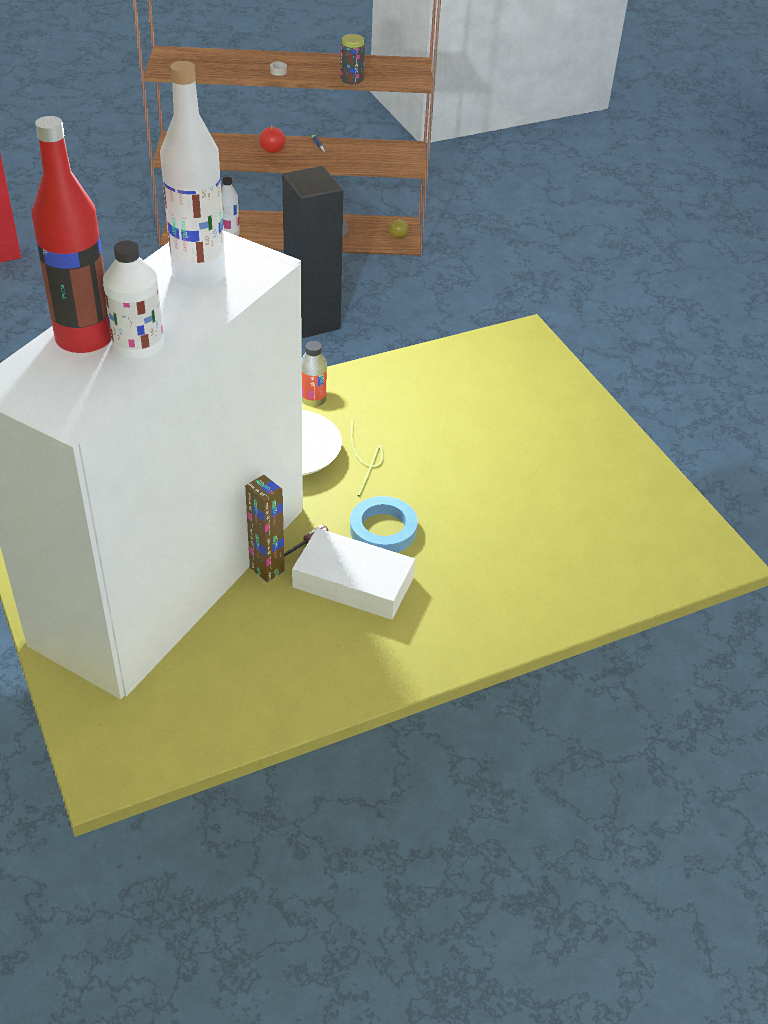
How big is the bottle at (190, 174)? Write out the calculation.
Physical span ~ 30.4 cm
Edge pixels: (183, 61), (198, 286)
Span in the image = sqrt((198 - 183)**2 + (286 - 61)**2) = 225 px
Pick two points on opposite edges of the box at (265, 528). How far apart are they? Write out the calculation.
Physical span ~ 5.6 cm
Edge pixels: (248, 528), (283, 528)
Span in the image = 283 - 248 = 35 px
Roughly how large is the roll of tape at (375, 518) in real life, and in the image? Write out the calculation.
Physical span ~ 11.6 cm
Edge pixels: (352, 511), (416, 531)
Span in the image = sqrt((416 - 352)**2 + (531 - 511)**2) = 67 px
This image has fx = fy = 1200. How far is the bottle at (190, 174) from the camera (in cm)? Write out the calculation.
Depth = focal length * physical span / span in the image = 1200 * 30.4 / 225 = 162.1 cm
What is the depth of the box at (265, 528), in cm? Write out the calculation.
Depth = focal length * physical span / span in the image = 1200 * 5.6 / 35 = 192.0 cm
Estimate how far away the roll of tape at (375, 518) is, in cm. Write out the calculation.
Depth = focal length * physical span / span in the image = 1200 * 11.6 / 67 = 207.8 cm
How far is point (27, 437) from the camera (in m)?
1.469
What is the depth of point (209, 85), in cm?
460.5
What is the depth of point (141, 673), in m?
1.800
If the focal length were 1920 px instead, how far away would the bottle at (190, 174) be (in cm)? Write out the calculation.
Depth = focal length * physical span / span in the image = 1920 * 30.4 / 225 = 259.4 cm
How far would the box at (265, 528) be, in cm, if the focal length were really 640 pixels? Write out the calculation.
Depth = focal length * physical span / span in the image = 640 * 5.6 / 35 = 102.4 cm
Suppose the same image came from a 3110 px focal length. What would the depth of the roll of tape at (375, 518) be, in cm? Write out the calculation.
Depth = focal length * physical span / span in the image = 3110 * 11.6 / 67 = 538.4 cm
